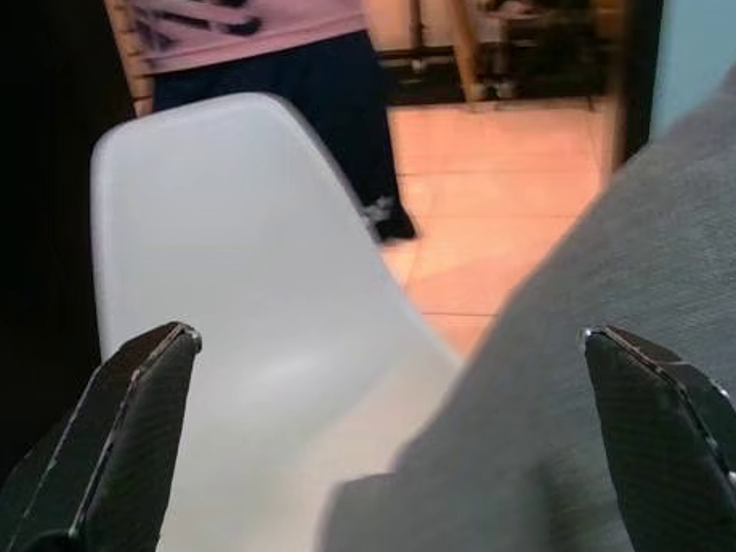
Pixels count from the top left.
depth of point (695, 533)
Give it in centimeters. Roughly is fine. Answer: 8 cm
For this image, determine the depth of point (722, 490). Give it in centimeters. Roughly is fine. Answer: 8 cm
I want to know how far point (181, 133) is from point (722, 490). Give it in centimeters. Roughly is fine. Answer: 78 cm
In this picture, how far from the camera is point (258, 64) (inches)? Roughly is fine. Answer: 32 in
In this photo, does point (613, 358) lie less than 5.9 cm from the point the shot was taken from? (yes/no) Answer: no
